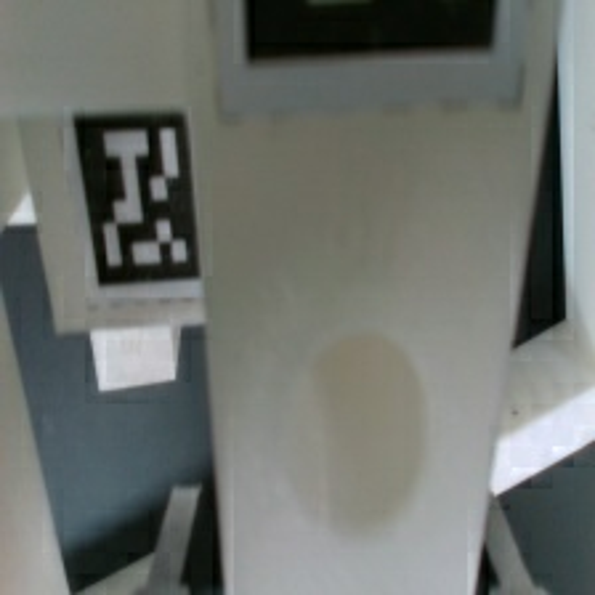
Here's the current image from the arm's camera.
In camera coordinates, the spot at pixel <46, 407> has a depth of 21 cm.
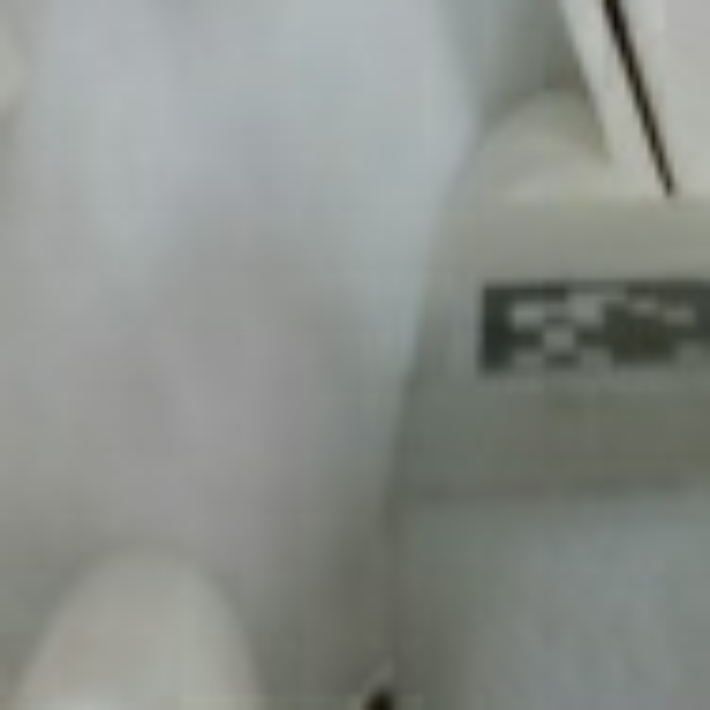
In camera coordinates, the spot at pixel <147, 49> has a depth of 20 cm.
